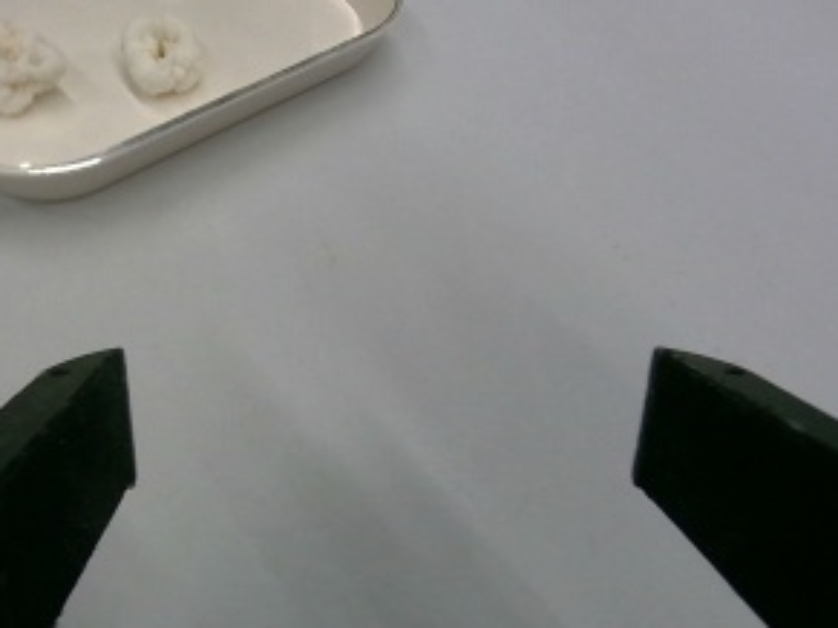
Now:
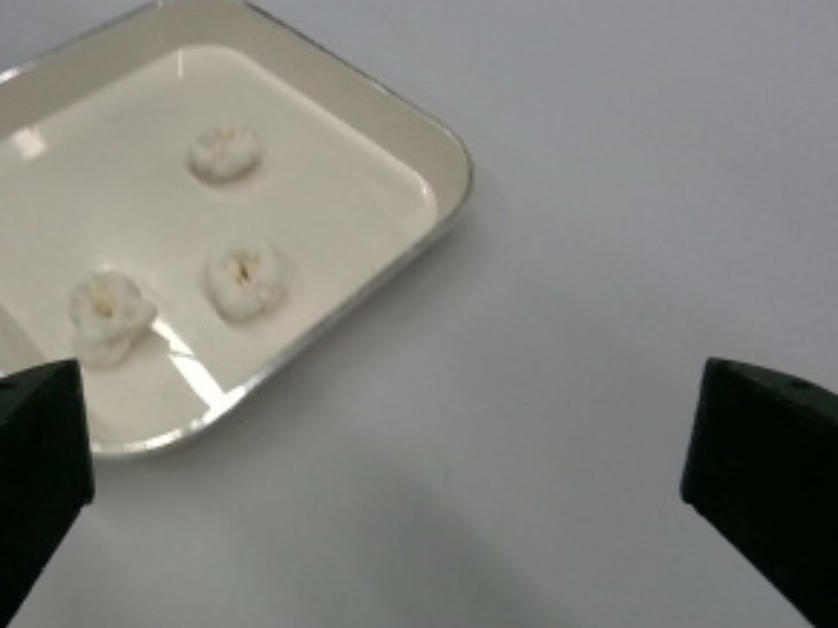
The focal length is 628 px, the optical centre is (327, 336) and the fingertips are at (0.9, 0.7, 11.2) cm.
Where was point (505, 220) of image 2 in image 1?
[425, 58]
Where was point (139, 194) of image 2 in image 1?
out of view
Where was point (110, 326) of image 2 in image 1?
[14, 69]
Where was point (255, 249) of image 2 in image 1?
[175, 29]
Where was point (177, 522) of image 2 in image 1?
[56, 261]
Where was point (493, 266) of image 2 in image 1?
[406, 95]
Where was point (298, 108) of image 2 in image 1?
out of view
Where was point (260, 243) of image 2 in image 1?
[181, 24]
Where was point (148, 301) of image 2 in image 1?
[56, 53]
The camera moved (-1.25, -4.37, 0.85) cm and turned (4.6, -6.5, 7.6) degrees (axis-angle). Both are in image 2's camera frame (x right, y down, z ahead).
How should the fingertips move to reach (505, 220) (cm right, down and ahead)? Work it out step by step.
Same point in image 1: (425, 58)
Lens distortion: small
Without the rotation = (425, 58) rotated by (-4.6, 6.5, -7.6) degrees = (461, 96)
Parallax in y = 96 - 220 = -124 px
Pixels from centre = 96 - 336 = -240 px
Depth = (focal length × move down - pixels from centre × move ahead) / parallax = (628 × (-4.37) - (-240) × 0.85) / (-124) = (-2744.36 - (-204)) / (-124) = -2540.36 / (-124) = 20.5 cm
Right of the camera = (x - centre x) × depth / focal length = (505 - 327) × 20.5 / 628 = 5.8 cm
Down from the camera = (y - centre y) × depth / focal length = (220 - 336) × 20.5 / 628 = -3.8 cm
From the fingertips = (right, down, depth) - fingertips = (5.8, -3.8, 20.5) - (0.9, 0.7, 11.2) = (4.9, -4.5, 9.3) cm
Is that point where the fingertips would close? no
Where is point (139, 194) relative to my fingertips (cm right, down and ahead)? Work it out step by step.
Same point in image 1: out of view, so can't triangulate
Depth ≈ 20.8 cm
Right of the camera = (x - centre x) × depth / focal length = (139 - 327) × 20.8 / 628 = -6.2 cm
Down from the camera = (y - centre y) × depth / focal length = (194 - 336) × 20.8 / 628 = -4.7 cm
From the fingertips = (right, down, depth) - fingertips = (-6.2, -4.7, 20.8) - (0.9, 0.7, 11.2) = (-7.1, -5.4, 9.6) cm
Is that point where the fingertips would close? no
